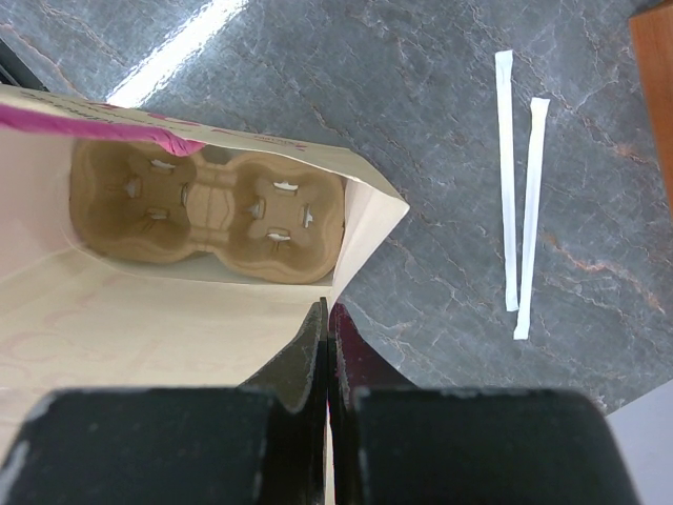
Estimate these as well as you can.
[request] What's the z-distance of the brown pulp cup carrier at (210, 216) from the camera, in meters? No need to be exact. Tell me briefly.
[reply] Its depth is about 0.33 m.
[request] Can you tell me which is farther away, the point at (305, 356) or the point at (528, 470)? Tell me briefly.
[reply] The point at (305, 356).
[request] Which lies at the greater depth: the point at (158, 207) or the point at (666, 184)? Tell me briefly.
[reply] the point at (666, 184)
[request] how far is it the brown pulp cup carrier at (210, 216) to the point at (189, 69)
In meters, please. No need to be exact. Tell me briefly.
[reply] Approximately 0.12 m.
